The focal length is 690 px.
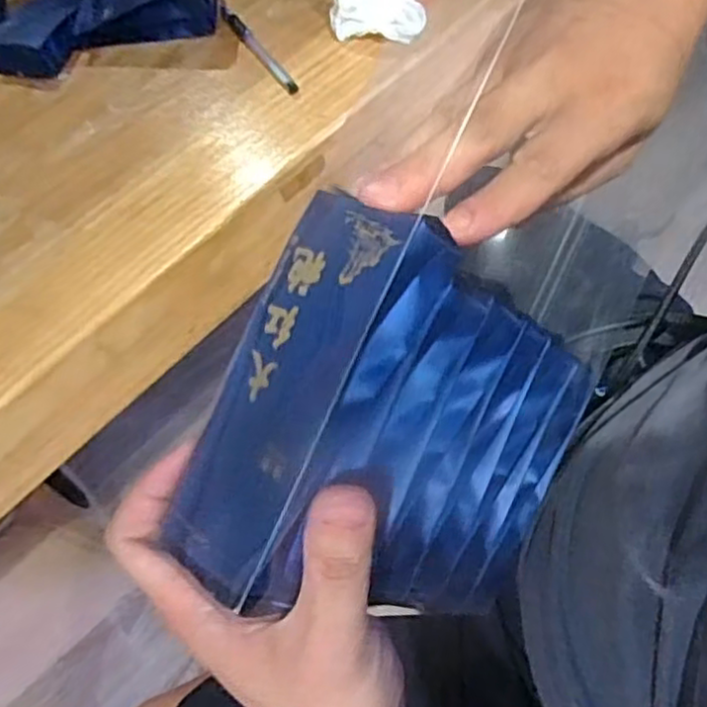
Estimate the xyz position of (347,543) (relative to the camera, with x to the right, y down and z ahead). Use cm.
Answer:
(0.0, 6.2, 22.3)

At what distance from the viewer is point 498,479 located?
1.021 feet

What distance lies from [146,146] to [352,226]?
0.448m

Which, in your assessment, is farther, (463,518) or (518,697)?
(518,697)

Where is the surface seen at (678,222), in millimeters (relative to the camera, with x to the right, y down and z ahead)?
(693, -276, 1387)

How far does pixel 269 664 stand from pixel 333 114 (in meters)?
0.494

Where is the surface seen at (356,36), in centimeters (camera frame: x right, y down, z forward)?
(1.1, -27.9, 65.1)

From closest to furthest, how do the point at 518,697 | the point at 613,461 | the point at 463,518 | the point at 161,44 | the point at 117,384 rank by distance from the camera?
1. the point at 463,518
2. the point at 613,461
3. the point at 518,697
4. the point at 117,384
5. the point at 161,44

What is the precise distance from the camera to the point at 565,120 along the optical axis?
25.2cm

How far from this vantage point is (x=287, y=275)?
252 millimetres

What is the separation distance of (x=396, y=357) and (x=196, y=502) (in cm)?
8.9

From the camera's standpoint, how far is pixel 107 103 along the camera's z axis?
0.676 meters

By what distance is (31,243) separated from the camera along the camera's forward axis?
1.994 ft

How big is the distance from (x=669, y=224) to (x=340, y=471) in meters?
1.367

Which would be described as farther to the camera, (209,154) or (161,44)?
(161,44)

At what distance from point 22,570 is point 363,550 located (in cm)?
89.9

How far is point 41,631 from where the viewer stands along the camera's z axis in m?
1.102

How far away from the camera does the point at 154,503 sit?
0.870 feet

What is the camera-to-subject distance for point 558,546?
357 millimetres

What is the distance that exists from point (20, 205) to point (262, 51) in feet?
0.793

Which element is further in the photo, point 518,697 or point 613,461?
point 518,697

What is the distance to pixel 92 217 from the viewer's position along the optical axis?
24.04 inches

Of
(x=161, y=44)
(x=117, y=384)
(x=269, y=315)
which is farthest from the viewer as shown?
(x=161, y=44)
